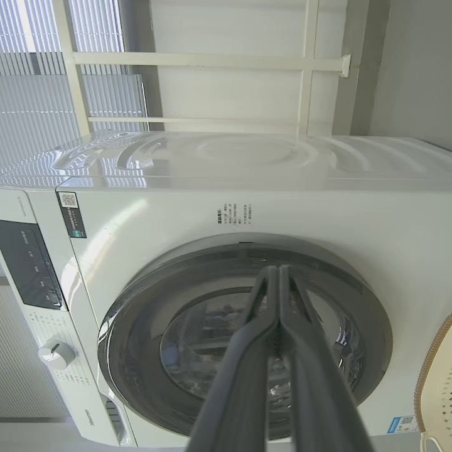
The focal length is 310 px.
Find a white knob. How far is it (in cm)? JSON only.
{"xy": [56, 353], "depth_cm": 43.3}
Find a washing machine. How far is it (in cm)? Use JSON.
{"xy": [139, 220], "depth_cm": 37.0}
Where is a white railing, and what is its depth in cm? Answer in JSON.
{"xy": [304, 63], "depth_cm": 98.0}
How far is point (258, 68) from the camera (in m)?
0.978
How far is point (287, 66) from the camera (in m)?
0.986
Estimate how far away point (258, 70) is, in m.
0.980
